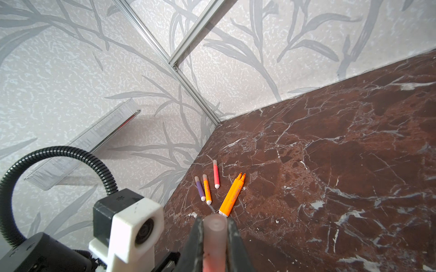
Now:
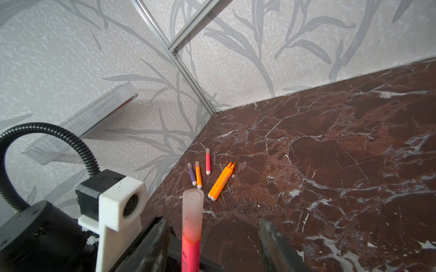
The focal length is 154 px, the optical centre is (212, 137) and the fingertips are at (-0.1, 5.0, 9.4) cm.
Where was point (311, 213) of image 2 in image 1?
[341, 229]
